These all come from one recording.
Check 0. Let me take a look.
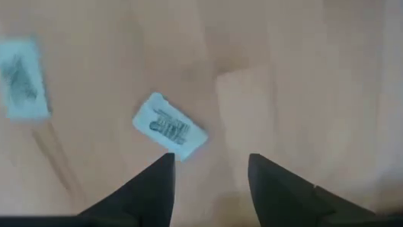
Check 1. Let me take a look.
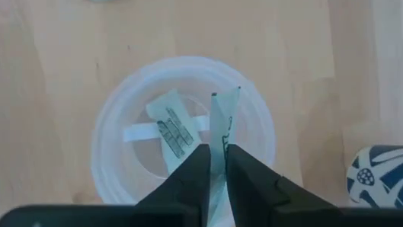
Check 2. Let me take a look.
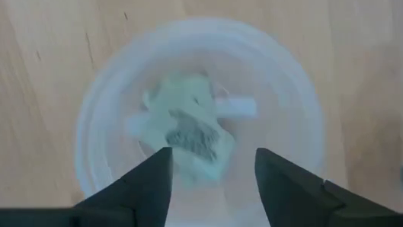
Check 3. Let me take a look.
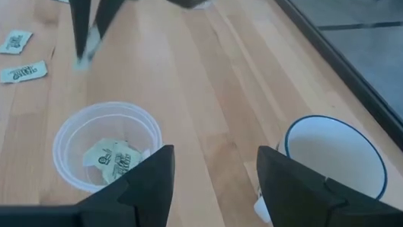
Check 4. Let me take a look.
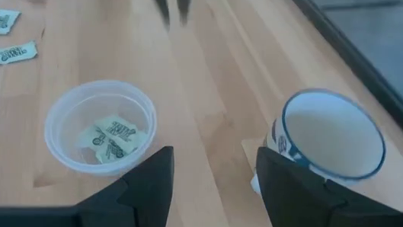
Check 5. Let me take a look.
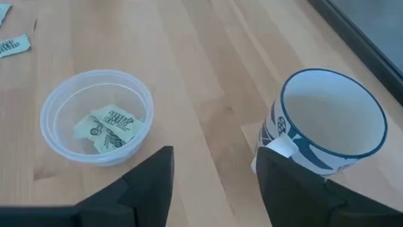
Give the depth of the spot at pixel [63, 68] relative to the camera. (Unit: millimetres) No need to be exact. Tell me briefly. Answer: Maybe 326 mm.
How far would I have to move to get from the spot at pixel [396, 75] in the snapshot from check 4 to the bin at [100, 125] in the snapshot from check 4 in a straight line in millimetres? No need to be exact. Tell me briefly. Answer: I'd say 2627 mm.
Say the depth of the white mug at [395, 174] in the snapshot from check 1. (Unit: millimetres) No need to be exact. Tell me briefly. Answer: Its depth is about 191 mm.
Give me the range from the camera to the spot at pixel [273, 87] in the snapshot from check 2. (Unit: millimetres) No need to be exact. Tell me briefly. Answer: Maybe 162 mm.
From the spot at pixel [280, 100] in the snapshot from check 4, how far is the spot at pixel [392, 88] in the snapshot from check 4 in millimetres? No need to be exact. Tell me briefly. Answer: I'd say 187 mm.
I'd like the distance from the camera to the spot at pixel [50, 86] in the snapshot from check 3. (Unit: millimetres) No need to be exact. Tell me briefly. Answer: The spot at pixel [50, 86] in the snapshot from check 3 sits about 344 mm away.
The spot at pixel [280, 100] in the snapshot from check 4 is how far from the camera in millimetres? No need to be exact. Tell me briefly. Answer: About 364 mm.
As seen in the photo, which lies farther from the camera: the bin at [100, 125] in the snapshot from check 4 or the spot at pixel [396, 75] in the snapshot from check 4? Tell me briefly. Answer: The spot at pixel [396, 75] in the snapshot from check 4.
